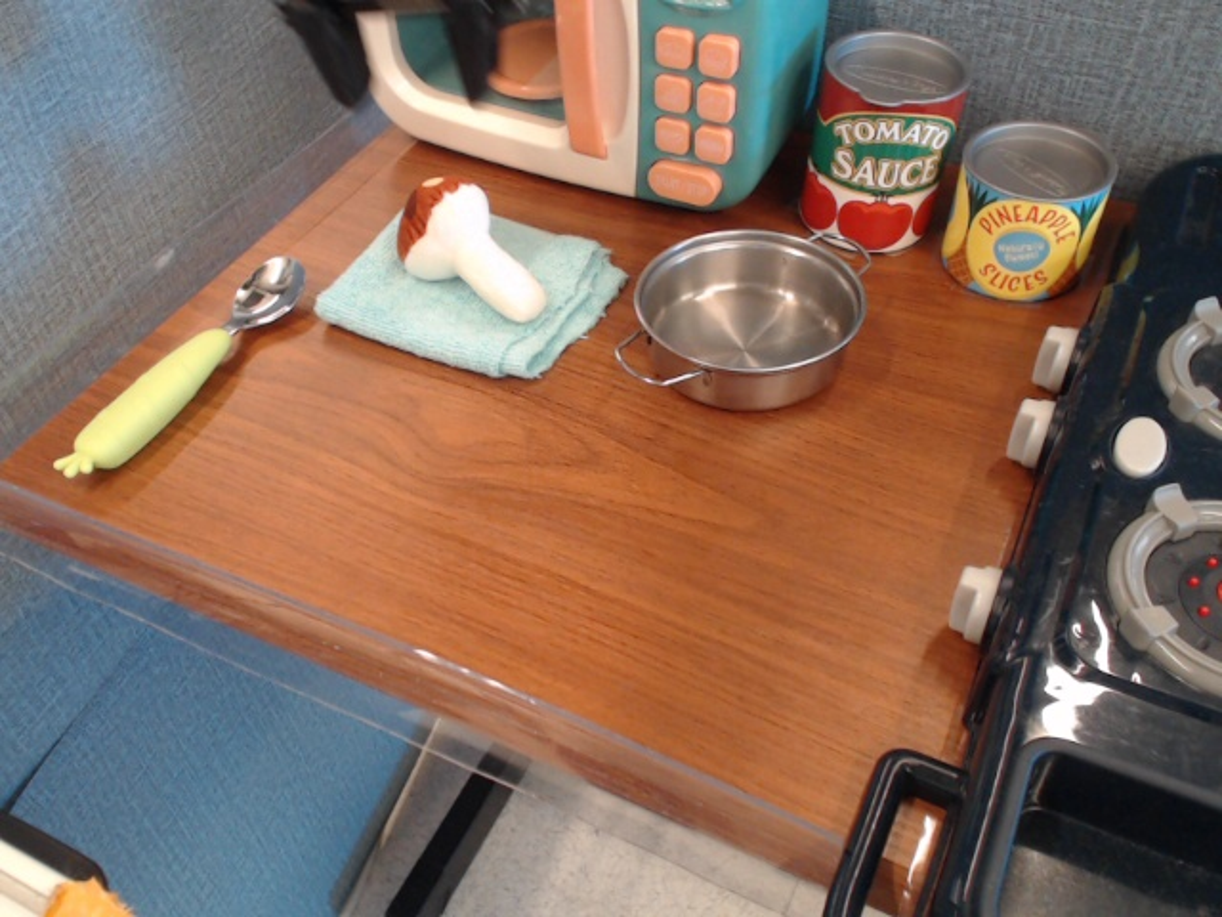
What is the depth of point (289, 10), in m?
0.468
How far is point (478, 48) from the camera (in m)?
0.466
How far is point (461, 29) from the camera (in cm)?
46.1
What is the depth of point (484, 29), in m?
0.461
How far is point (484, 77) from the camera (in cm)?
47.8
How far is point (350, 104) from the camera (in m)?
0.498
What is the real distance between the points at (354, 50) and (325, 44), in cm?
2.3
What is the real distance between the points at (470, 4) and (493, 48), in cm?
4.0
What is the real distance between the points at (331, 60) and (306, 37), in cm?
1.3
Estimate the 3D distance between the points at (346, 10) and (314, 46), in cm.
2.0
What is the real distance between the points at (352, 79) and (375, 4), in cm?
3.8
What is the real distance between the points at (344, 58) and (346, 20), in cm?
1.6
